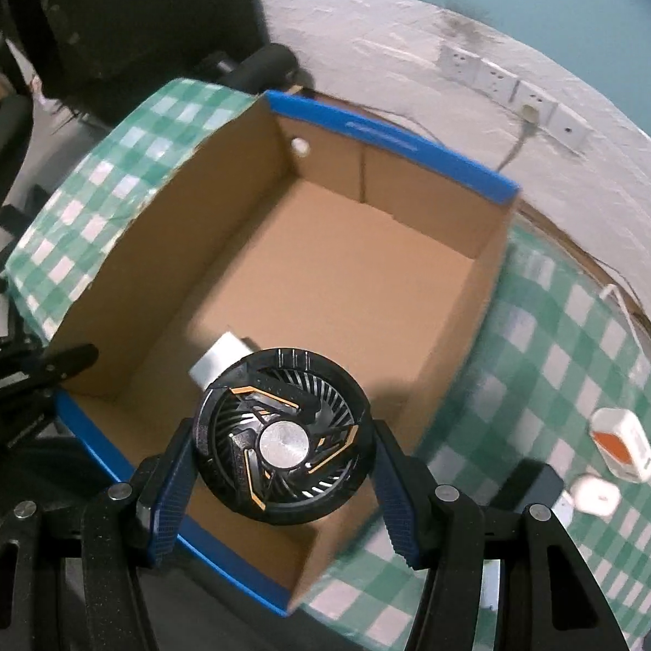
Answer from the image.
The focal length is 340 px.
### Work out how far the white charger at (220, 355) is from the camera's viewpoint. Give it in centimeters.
Approximately 26.8 centimeters.

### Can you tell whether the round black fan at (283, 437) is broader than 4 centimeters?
Yes

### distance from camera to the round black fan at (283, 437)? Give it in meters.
0.097 meters.

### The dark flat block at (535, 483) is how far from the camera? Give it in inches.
7.7 inches or so.

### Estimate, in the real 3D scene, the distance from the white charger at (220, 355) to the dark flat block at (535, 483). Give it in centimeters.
27.9 centimeters

